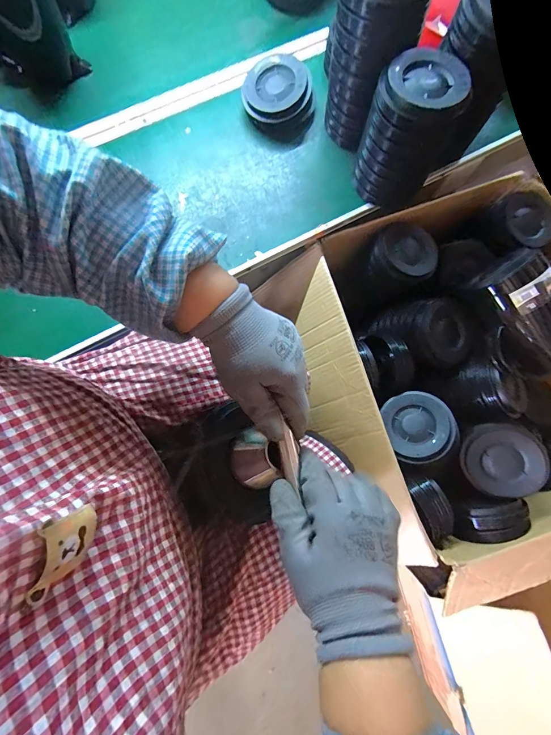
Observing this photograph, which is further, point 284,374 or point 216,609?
point 216,609

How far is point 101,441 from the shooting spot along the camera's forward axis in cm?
25.6

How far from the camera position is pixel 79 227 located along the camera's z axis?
0.21 m

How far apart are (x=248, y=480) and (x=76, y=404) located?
168 millimetres

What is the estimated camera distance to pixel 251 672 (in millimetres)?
1110

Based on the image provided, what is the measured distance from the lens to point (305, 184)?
22.82 inches

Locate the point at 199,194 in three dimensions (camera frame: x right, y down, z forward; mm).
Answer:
(-131, -301, 557)

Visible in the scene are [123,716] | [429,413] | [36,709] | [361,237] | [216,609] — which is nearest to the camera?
[36,709]

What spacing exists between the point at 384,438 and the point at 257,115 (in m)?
0.61

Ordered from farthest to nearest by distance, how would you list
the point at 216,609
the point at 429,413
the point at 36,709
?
the point at 429,413 → the point at 216,609 → the point at 36,709

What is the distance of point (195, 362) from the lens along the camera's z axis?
393 mm

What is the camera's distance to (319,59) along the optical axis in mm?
636

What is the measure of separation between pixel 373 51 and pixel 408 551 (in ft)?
2.44

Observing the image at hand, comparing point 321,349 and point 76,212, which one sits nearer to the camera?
point 76,212

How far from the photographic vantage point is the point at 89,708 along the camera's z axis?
0.17m

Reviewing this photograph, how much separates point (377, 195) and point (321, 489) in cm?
52.1

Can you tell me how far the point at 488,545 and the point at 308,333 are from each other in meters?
0.46

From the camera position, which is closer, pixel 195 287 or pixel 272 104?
pixel 195 287

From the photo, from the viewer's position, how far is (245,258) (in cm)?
54.3

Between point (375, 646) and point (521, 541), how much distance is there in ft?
1.46

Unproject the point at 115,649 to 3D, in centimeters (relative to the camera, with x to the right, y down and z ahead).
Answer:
(-9.5, 16.7, 19.0)

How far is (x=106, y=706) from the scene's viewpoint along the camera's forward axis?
17.2cm

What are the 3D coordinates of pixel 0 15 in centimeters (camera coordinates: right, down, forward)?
(-42.8, -54.8, 50.0)
